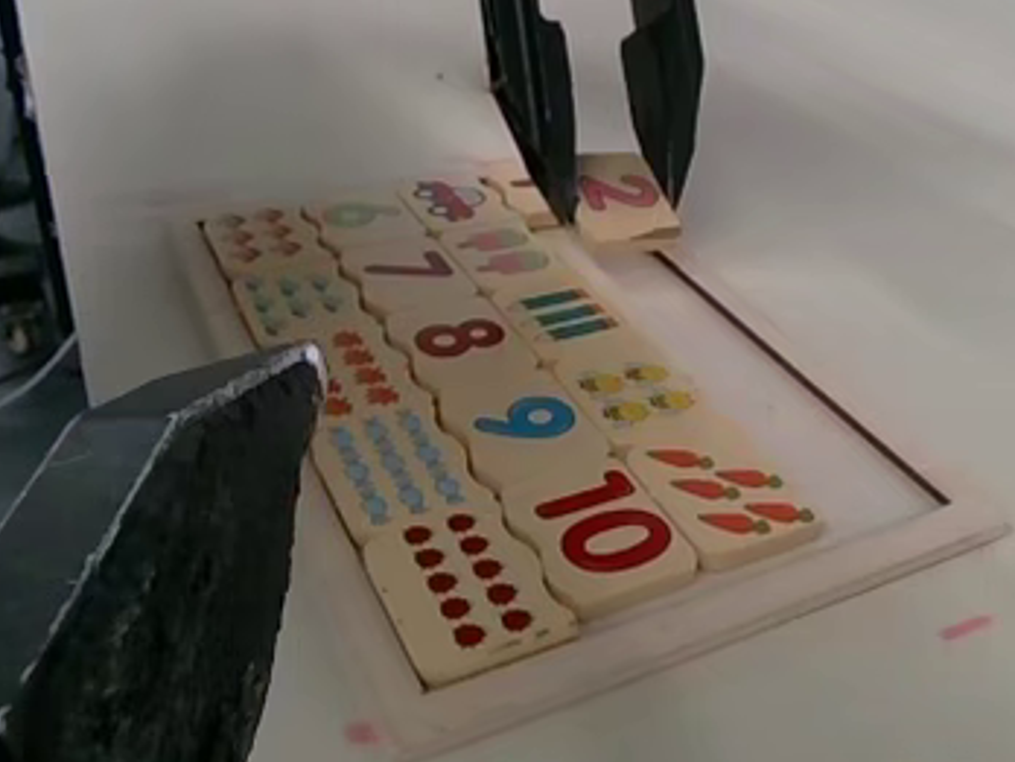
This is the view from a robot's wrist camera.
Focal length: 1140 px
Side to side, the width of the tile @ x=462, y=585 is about three centimetres.
